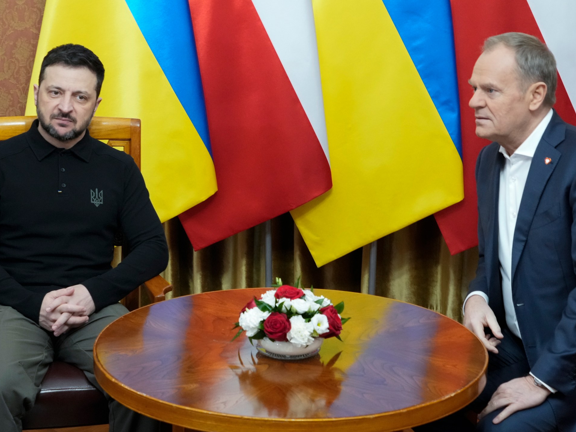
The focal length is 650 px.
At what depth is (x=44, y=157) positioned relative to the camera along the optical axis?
1970 millimetres

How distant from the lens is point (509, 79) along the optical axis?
5.48ft

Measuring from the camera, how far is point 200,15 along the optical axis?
2.56 meters

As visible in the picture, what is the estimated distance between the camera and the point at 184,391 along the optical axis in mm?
1185

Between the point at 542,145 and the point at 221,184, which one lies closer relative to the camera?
the point at 542,145

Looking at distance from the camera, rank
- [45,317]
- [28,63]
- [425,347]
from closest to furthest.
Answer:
1. [425,347]
2. [45,317]
3. [28,63]

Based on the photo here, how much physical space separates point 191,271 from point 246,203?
0.71 meters

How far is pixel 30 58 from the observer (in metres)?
3.09

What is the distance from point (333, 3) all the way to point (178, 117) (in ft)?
2.46

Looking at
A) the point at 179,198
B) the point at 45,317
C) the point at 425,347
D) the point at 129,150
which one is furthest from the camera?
the point at 179,198

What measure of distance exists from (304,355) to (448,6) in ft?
5.68

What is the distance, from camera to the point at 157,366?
130 centimetres

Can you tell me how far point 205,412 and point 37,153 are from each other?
1.19 meters

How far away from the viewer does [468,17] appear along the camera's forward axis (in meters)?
2.51

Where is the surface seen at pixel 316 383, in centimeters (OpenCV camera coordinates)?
(6, 32, 123)

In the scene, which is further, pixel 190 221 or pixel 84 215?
pixel 190 221

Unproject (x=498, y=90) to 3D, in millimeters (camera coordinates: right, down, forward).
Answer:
(549, -328, 1686)

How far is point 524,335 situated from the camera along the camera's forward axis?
165cm

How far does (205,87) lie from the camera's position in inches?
102

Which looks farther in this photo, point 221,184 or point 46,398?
point 221,184

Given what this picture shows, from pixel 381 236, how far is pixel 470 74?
28.6 inches

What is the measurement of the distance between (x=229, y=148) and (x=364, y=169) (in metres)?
0.56

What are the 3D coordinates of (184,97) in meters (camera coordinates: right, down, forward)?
(-0.41, -0.47, 2.57)
